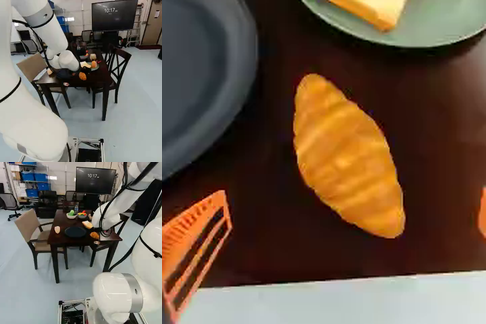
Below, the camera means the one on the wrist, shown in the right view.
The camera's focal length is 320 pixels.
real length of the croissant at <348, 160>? That's around 11.9 centimetres.
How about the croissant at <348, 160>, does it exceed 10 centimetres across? Nope.
